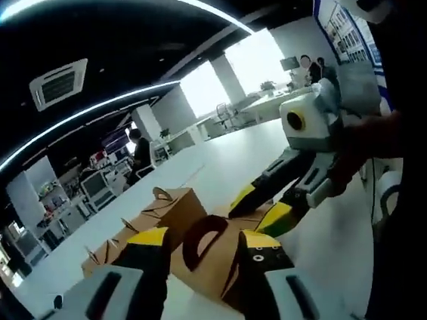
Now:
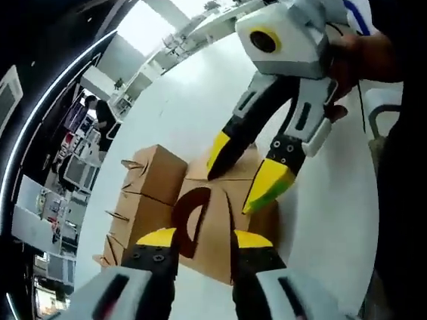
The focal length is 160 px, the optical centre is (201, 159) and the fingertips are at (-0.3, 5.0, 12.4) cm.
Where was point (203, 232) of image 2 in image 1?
[210, 252]
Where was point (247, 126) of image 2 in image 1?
[270, 184]
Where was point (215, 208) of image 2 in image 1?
[227, 238]
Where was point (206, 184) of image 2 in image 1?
[225, 219]
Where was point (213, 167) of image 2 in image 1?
[236, 207]
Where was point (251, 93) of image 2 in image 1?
[279, 161]
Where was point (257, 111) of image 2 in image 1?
[280, 174]
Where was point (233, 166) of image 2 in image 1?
[252, 212]
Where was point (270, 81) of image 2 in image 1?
[295, 154]
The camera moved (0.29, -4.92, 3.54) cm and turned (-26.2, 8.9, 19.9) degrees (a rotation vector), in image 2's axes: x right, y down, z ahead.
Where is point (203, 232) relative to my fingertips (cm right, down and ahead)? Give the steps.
Same point in image 1: (210, 252)
Lens distortion: noticeable, but triangulation still works here
With the camera's turn undone = (210, 252) rotated by (26.2, -8.9, -19.9) degrees = (201, 168)
Disparity in y = 168 − 232 = -64 px
Pixels from centre = 168 − 159 = 9 px
Depth = (focal length × move down − pixels from centre × move ahead) / disparity = (160 × (-4.92) − 9 × 3.54) / (-64) = (-787.2 − 31.86) / (-64) = -819.06 / (-64) = 12.8 cm
Right of the camera ≈ 0.2 cm
Down from the camera ≈ 6.3 cm
Offset = (right, down, depth) − fingertips = (0.2, 6.3, 12.8) − (-0.3, 5.0, 12.4) = (0.5, 1.3, 0.4) cm
Between the fingers? maybe
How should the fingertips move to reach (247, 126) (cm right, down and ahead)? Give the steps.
Same point in image 1: (270, 184)
Lens distortion: small
With the camera's turn undone = (270, 184) rotated by (26.2, -8.9, -19.9) degrees = (237, 89)
Disparity in y = 89 − 126 = -37 px
Pixels from centre = 89 − 159 = -70 px
Depth = (focal length × move down − pixels from centre × move ahead) / disparity = (160 × (-4.92) − (-70) × 3.54) / (-37) = (-787.2 − (-247.8)) / (-37) = -539.4 / (-37) = 14.6 cm
Right of the camera ≈ 4.4 cm
Down from the camera ≈ -3.1 cm
Offset = (right, down, depth) − fingertips = (4.4, -3.1, 14.6) − (-0.3, 5.0, 12.4) = (4.7, -8.1, 2.2) cm
Between the fingers? no
